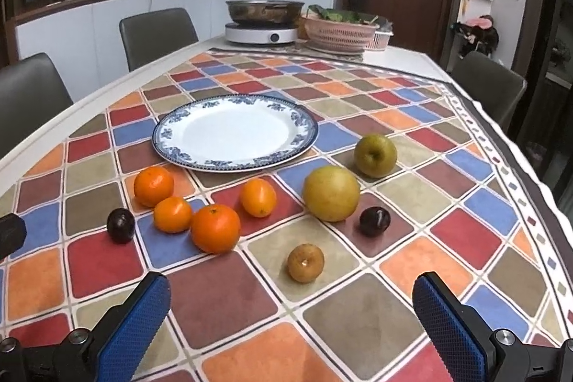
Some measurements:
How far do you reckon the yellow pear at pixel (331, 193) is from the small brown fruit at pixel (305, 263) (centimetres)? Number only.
7
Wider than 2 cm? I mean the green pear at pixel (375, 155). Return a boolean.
true
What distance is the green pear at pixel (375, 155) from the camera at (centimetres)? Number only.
31
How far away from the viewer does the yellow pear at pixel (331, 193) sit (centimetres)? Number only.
24
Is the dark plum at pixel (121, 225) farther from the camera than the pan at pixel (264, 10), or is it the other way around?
pan
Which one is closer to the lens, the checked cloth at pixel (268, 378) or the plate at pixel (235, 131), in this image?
checked cloth
